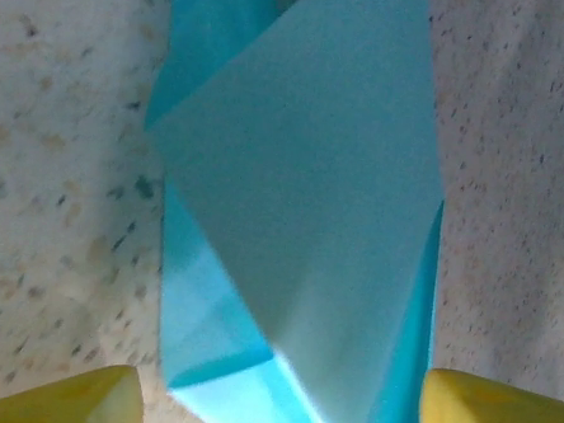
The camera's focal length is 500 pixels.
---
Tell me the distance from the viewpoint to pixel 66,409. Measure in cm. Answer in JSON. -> {"answer_cm": 7.3}
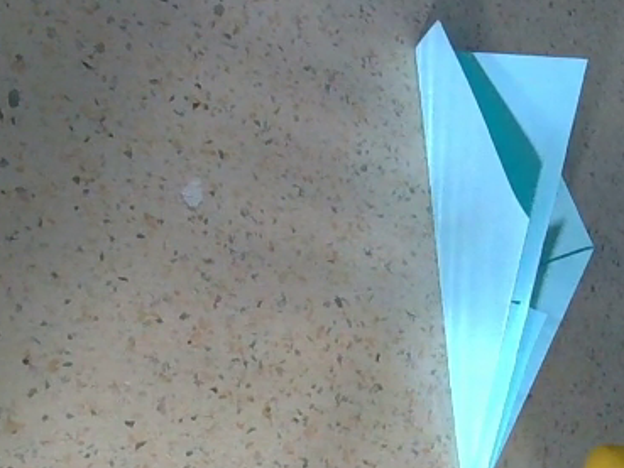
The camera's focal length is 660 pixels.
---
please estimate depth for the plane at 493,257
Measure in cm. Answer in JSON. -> {"answer_cm": 26.9}
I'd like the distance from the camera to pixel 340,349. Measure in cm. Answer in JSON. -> {"answer_cm": 25.4}
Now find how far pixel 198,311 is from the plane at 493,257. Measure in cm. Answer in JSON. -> {"answer_cm": 12.3}
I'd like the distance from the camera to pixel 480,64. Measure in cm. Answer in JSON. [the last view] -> {"answer_cm": 29.1}
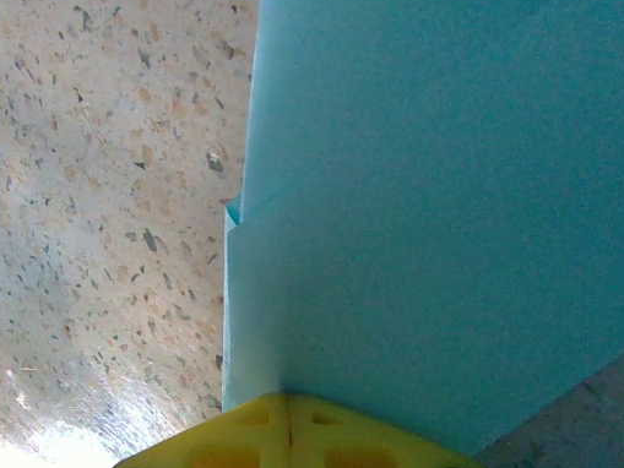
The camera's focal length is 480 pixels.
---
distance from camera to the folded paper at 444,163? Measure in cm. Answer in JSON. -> {"answer_cm": 6.1}
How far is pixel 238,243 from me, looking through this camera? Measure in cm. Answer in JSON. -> {"answer_cm": 7.9}
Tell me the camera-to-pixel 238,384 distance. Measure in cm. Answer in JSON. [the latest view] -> {"answer_cm": 9.0}
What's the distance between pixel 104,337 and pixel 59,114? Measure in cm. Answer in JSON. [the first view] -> {"answer_cm": 4.4}
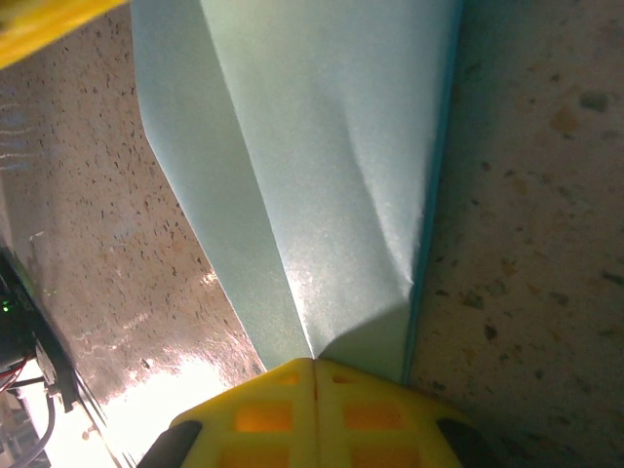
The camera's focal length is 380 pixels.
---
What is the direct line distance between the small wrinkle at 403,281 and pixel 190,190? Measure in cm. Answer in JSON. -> {"answer_cm": 6.9}
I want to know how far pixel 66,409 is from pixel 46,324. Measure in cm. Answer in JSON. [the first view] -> {"answer_cm": 2.2}
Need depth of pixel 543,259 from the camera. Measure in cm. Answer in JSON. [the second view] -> {"answer_cm": 29.8}
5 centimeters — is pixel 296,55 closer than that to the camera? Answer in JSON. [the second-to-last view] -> {"answer": false}
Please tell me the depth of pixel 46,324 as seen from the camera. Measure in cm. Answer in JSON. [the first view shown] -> {"answer_cm": 8.9}
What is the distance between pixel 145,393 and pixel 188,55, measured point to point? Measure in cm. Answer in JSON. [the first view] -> {"answer_cm": 7.2}
